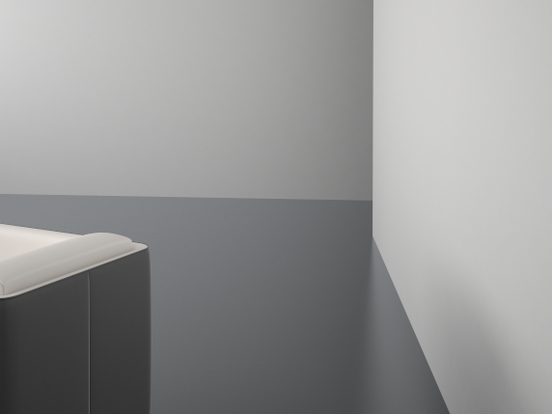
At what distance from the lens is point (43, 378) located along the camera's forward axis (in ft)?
8.13

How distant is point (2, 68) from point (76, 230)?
2.12 metres

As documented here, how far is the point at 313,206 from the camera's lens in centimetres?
731

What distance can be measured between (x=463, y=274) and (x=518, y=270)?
716mm

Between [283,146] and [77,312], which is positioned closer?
[77,312]

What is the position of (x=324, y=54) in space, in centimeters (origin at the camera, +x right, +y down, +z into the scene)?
(43, -132, 738)

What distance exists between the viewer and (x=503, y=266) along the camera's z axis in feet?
8.04

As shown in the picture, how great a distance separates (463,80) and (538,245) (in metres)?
0.95

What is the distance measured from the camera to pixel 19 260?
2.53 metres

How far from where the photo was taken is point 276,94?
745 cm

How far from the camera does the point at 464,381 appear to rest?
9.98 feet

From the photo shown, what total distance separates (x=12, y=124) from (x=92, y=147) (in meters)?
0.77

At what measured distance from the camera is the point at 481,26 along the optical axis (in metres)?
2.61

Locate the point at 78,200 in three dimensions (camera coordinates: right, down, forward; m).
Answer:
(-1.72, -0.05, 7.41)

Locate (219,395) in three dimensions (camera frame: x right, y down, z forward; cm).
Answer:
(-22, 71, 343)

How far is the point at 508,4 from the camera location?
7.50ft

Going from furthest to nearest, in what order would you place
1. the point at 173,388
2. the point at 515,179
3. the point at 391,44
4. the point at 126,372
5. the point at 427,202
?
the point at 391,44 → the point at 427,202 → the point at 173,388 → the point at 126,372 → the point at 515,179

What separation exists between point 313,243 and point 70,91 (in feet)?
9.45

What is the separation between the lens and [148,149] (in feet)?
24.8

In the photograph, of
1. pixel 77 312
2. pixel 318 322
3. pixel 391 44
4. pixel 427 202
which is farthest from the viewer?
pixel 391 44

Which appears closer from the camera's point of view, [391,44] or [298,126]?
[391,44]

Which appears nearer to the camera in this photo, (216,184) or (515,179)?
(515,179)

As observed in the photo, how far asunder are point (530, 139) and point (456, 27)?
973mm
